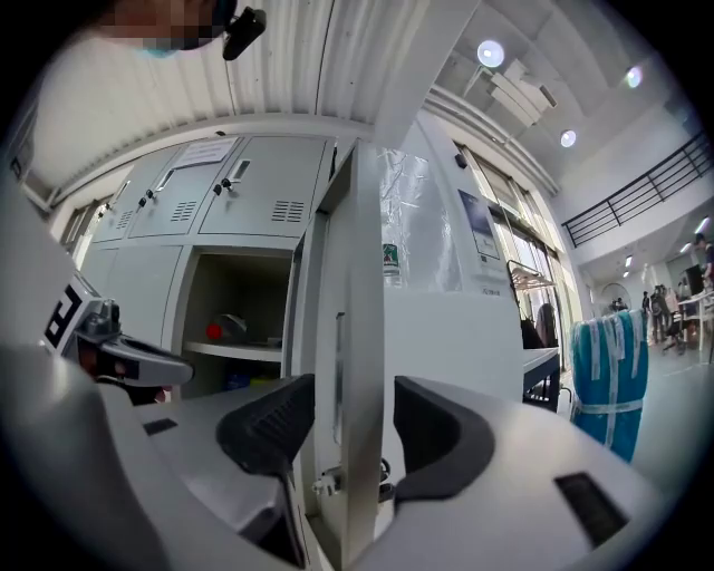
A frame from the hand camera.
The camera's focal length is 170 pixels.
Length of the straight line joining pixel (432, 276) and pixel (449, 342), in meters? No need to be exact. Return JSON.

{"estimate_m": 0.22}

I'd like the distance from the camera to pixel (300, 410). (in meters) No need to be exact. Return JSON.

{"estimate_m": 0.08}

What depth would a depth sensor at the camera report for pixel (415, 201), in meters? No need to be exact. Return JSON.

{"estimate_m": 0.52}

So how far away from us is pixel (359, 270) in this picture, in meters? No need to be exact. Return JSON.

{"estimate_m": 0.10}

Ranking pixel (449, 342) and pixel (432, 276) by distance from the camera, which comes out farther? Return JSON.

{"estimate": "pixel (432, 276)"}

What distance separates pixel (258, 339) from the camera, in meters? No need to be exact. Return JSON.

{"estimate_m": 0.54}

